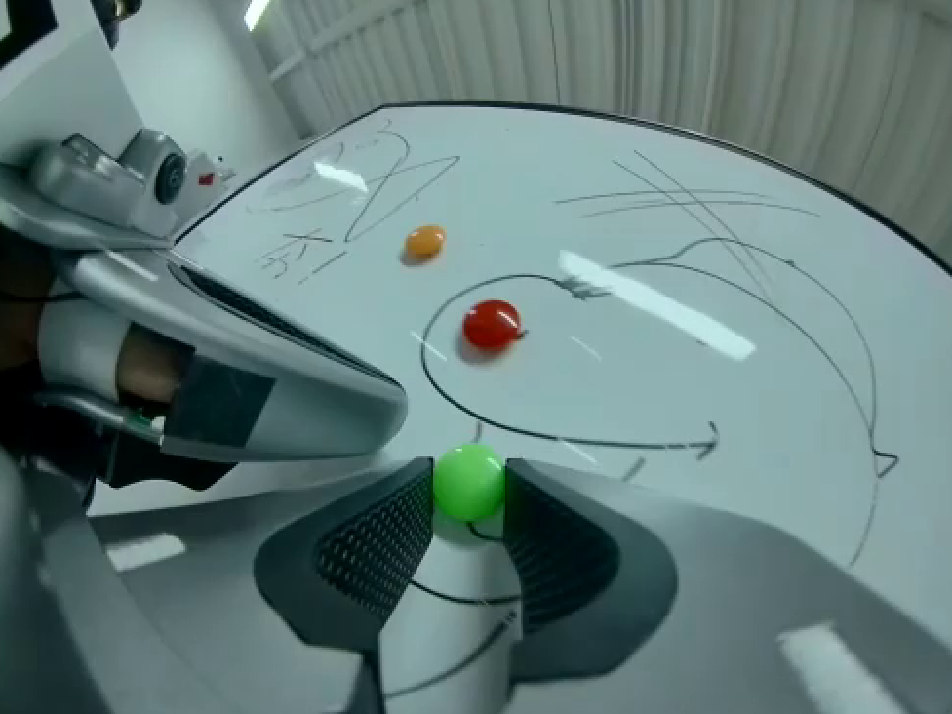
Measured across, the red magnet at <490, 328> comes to 29 mm.
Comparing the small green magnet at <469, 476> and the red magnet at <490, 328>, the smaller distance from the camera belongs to the small green magnet.
